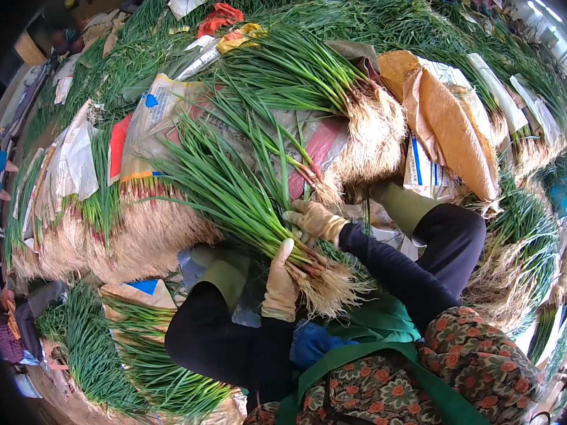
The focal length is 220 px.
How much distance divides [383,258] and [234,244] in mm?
479

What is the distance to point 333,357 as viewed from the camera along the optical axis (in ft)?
0.83

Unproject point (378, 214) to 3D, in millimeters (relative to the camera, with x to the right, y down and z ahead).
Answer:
(364, 7, 778)

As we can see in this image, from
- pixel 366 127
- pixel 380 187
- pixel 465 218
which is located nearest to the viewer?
pixel 465 218

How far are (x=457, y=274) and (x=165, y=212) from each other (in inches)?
27.98

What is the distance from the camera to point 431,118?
0.51 meters

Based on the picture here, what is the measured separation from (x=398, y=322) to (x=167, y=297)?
76.5 cm

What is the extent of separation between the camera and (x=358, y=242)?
0.36 meters

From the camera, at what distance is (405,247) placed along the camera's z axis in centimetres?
70.9

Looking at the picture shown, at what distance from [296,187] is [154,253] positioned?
1.558 ft

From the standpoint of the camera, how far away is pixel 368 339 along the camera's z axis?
0.34m

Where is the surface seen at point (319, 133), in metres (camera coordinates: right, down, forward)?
(0.092, -0.210, 0.549)

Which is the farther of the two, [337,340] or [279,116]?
[279,116]

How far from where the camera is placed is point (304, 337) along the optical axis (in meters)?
0.32

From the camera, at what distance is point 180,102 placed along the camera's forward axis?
1.924ft

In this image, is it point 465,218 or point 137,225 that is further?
point 137,225

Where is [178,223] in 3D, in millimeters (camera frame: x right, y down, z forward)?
(-290, 30, 550)

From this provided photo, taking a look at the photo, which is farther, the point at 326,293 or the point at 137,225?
the point at 137,225

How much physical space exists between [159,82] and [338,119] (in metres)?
0.65

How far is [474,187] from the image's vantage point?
0.49 metres

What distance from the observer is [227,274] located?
1.584 ft

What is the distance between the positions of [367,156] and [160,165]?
0.57m

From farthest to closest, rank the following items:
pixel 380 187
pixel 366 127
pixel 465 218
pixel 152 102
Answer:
pixel 380 187 → pixel 152 102 → pixel 366 127 → pixel 465 218
